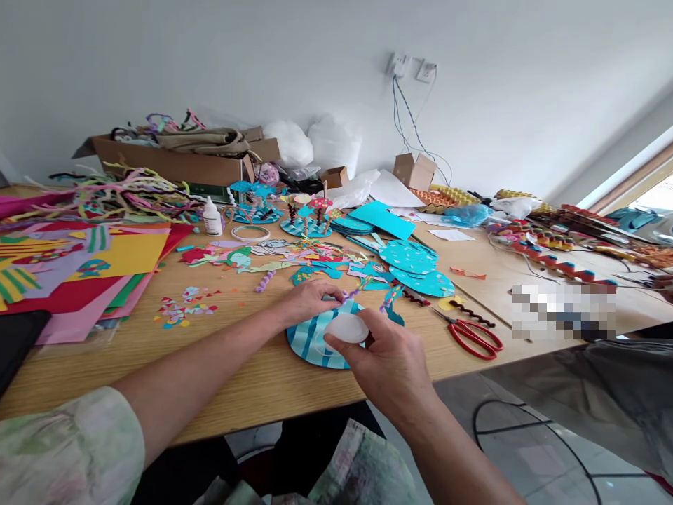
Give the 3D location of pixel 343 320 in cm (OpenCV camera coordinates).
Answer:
(0.7, 8.7, 21.2)

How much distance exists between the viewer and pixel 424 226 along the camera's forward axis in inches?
34.27

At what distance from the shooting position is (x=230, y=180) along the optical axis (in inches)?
22.92

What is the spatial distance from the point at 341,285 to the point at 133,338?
1.009 feet

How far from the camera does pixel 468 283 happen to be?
532mm

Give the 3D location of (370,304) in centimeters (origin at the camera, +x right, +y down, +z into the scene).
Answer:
(5.9, 12.3, 39.3)

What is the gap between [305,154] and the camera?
0.922 metres

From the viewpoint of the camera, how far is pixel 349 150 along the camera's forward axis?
3.366 ft

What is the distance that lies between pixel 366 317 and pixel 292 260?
29.3 centimetres

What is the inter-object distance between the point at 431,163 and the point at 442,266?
1.017 m

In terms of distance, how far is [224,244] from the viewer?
469mm

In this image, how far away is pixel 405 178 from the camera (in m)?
1.184

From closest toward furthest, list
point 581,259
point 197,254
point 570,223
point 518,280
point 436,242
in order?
point 197,254 < point 518,280 < point 436,242 < point 581,259 < point 570,223

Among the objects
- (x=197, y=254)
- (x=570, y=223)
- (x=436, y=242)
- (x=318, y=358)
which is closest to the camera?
(x=318, y=358)

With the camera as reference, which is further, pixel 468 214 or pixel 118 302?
pixel 468 214

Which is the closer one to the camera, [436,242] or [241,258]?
[241,258]

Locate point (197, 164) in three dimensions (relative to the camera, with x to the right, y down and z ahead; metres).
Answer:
(-0.352, -0.297, 0.539)

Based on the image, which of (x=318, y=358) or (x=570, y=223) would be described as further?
(x=570, y=223)

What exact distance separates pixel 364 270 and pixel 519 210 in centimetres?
123.2

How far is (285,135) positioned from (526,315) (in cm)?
106.1

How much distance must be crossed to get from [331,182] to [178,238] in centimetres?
64.7

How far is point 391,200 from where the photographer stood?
3.508 feet

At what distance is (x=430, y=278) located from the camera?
50.4 cm
